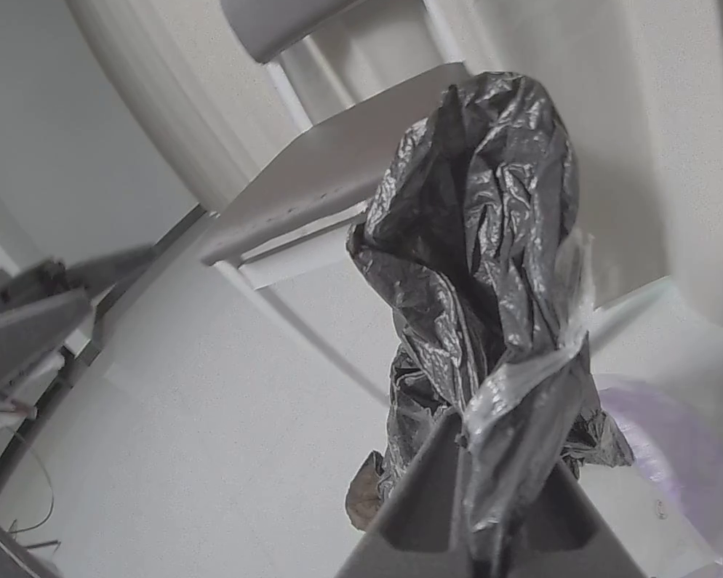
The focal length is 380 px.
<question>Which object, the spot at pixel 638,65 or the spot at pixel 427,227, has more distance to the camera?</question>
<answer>Of the spot at pixel 638,65 and the spot at pixel 427,227, the more remote from the camera is the spot at pixel 638,65.</answer>
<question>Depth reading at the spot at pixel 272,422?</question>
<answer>The camera sees the spot at pixel 272,422 at a depth of 908 millimeters.</answer>
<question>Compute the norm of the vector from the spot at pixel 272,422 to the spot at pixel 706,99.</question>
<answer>The 3D distance between the spot at pixel 272,422 and the spot at pixel 706,99 comes to 988 millimeters.</answer>
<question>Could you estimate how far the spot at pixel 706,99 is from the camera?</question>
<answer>The image puts the spot at pixel 706,99 at a depth of 207 millimeters.</answer>
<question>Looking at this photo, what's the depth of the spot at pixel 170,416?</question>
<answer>The image puts the spot at pixel 170,416 at a depth of 1203 millimeters.</answer>
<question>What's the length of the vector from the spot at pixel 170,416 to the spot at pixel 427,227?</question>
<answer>Between the spot at pixel 170,416 and the spot at pixel 427,227, the distance is 1360 millimeters.</answer>
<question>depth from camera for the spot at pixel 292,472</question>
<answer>The distance between the lens and the spot at pixel 292,472 is 771 millimeters.</answer>
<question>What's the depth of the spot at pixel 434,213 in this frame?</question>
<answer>Along the camera's viewing axis, the spot at pixel 434,213 is 75 millimeters out.</answer>
